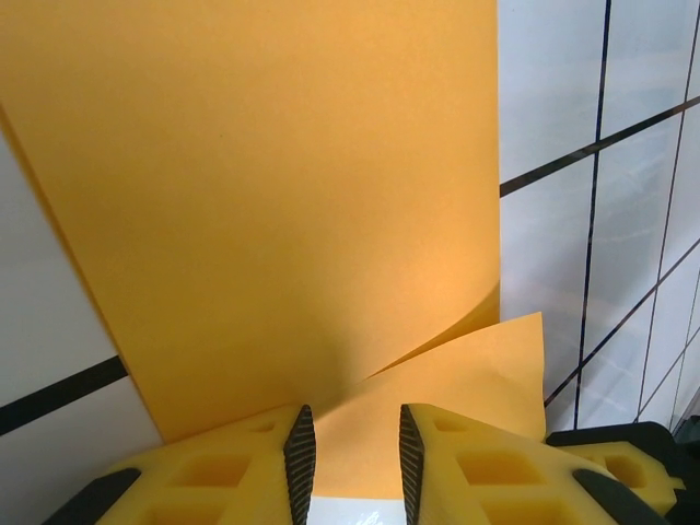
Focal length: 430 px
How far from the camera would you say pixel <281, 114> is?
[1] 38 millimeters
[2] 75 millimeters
2

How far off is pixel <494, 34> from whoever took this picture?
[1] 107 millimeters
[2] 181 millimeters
1

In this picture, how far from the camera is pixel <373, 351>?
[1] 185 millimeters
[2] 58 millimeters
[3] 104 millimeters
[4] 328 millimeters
3

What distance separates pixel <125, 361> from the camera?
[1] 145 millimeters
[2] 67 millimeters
2

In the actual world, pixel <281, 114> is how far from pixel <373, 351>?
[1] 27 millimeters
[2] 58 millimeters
2

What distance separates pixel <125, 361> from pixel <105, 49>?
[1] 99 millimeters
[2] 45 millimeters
2

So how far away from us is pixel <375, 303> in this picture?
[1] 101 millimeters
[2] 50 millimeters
1

